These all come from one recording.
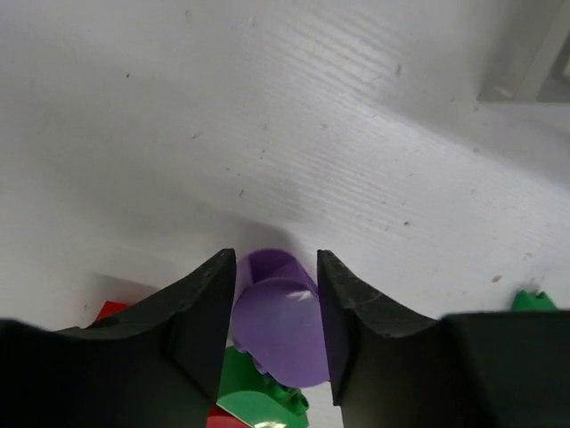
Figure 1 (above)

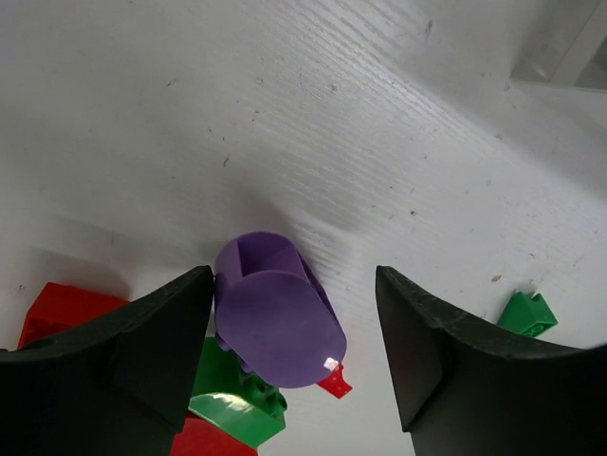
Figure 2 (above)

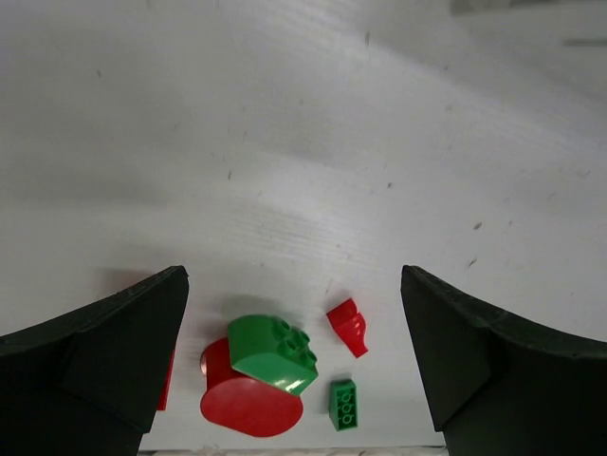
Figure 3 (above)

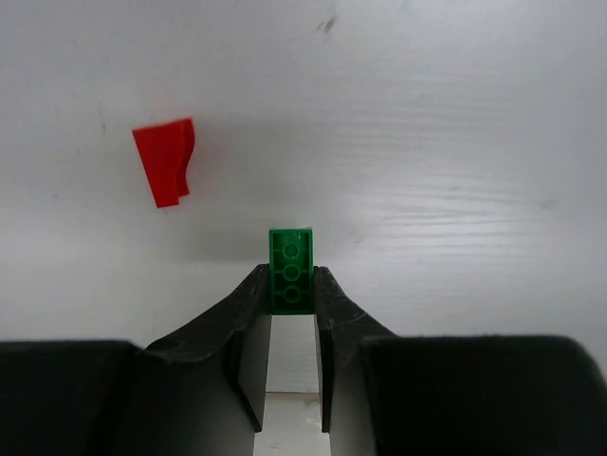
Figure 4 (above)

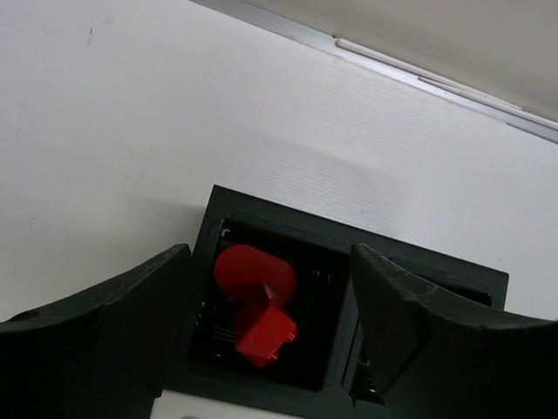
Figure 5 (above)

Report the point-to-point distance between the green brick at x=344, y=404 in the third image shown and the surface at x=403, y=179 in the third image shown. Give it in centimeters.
15.9 centimeters.
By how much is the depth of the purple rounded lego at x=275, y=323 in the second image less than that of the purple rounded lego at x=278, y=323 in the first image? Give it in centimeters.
2.0 centimeters.
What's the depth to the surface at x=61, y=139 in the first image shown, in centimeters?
13.9 centimeters.
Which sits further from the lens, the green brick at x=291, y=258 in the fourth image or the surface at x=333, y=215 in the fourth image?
The surface at x=333, y=215 in the fourth image.
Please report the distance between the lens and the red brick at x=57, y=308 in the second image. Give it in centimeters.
13.1 centimeters.
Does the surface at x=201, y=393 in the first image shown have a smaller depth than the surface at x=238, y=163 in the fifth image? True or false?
True.
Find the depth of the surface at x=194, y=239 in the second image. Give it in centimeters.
14.8 centimeters.
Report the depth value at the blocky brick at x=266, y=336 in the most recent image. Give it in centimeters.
18.8 centimeters.
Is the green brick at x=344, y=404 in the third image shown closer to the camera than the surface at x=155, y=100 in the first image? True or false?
False.
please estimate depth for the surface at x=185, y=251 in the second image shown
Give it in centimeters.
15.0 centimeters.
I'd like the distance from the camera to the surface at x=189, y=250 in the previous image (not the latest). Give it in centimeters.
17.8 centimeters.
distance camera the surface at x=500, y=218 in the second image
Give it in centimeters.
17.9 centimeters.
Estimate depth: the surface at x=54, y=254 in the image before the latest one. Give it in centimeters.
17.9 centimeters.
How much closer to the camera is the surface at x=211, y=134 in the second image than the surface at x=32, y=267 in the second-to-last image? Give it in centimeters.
5.1 centimeters.
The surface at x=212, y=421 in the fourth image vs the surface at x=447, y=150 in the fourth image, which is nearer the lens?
The surface at x=212, y=421 in the fourth image.
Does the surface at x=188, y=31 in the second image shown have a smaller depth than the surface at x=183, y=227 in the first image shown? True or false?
True.
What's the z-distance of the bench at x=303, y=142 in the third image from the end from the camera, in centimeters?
17.7 centimeters.
